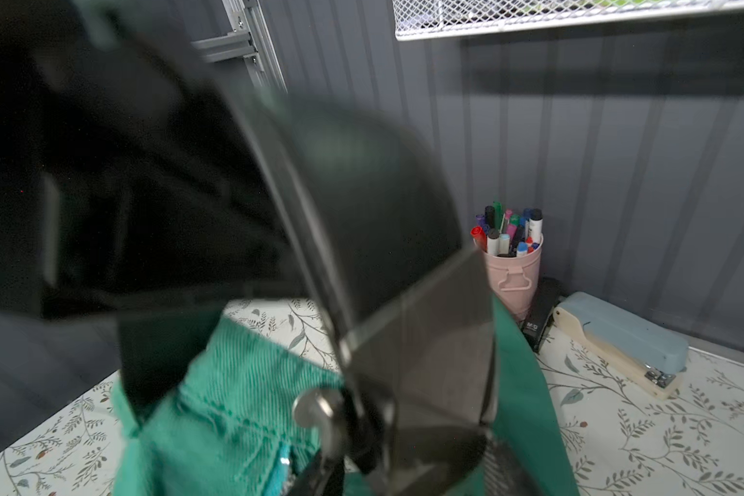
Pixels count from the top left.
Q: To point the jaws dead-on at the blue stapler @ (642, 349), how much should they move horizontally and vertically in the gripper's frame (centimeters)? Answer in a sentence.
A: The sideways and vertical offset from the gripper's axis to the blue stapler @ (642, 349) is 25.2 centimeters to the right and 15.0 centimeters down.
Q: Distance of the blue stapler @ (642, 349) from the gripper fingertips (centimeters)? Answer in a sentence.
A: The separation between the fingertips and the blue stapler @ (642, 349) measures 37.3 centimeters.
